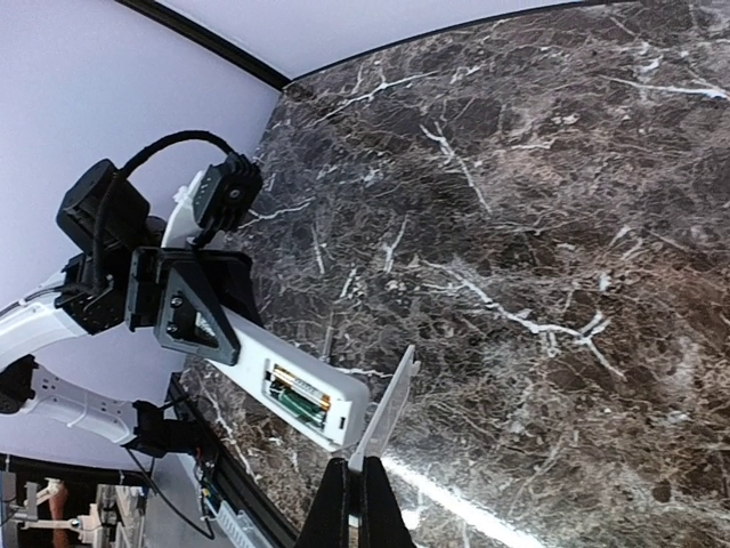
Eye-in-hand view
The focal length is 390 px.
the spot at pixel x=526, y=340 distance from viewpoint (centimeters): 30.4
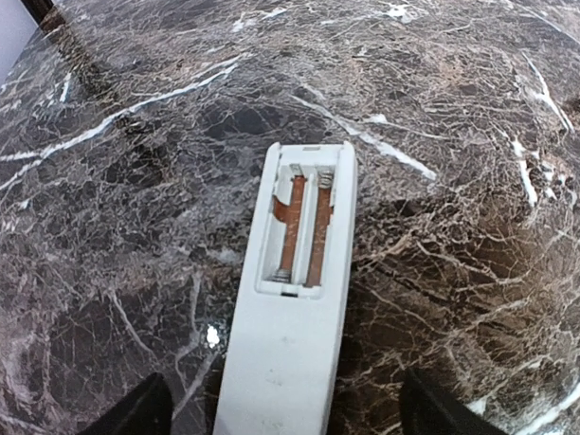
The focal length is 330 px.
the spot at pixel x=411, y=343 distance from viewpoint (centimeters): 11.2
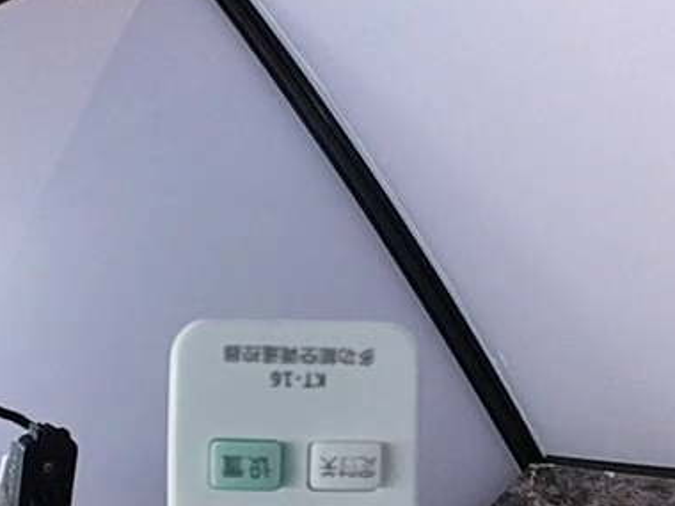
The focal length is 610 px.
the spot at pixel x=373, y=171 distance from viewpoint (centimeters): 81.8
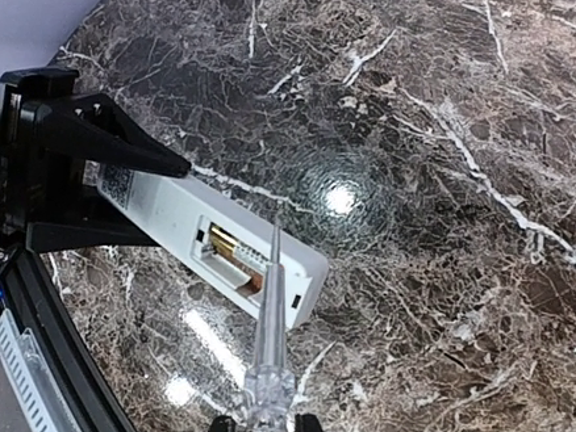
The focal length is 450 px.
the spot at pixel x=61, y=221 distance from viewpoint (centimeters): 21.5
